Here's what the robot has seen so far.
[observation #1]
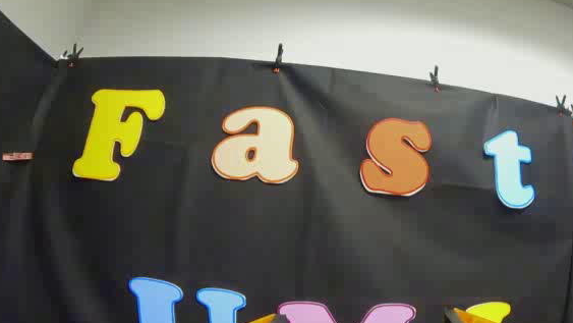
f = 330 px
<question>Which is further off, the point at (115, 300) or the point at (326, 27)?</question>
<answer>The point at (326, 27).</answer>
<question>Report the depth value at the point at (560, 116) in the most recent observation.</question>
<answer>866 mm.</answer>
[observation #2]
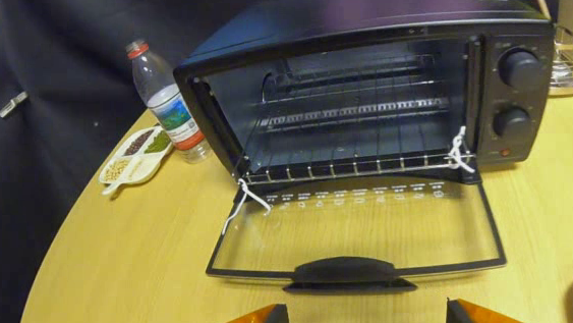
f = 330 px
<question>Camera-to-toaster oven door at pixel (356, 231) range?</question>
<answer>311 mm.</answer>
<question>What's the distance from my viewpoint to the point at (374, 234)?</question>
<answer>301 mm.</answer>
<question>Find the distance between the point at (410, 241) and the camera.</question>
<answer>281 mm.</answer>
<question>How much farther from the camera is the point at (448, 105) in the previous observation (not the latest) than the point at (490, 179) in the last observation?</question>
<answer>578 mm.</answer>
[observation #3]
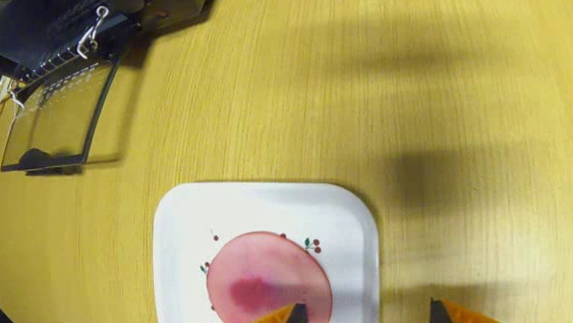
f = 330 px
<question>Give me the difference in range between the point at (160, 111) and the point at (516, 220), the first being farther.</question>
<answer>119 mm.</answer>
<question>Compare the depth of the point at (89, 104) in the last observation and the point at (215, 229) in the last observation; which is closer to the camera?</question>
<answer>The point at (215, 229) in the last observation.</answer>
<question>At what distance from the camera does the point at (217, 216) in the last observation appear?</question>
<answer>222 mm.</answer>
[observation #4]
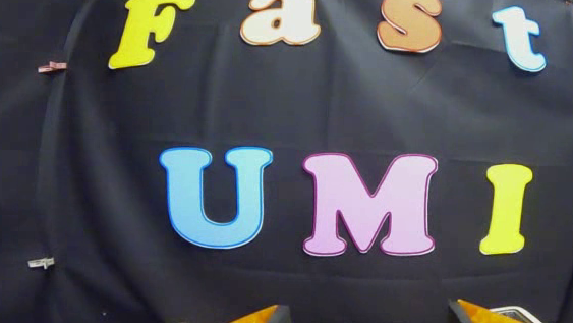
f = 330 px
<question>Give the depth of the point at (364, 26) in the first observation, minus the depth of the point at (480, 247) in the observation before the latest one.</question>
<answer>1071 mm.</answer>
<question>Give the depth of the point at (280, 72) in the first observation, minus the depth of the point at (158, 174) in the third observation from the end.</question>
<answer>418 mm.</answer>
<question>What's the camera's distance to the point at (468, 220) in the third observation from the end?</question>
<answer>274 mm.</answer>
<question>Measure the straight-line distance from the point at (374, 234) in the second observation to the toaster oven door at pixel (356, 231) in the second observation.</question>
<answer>18 mm.</answer>
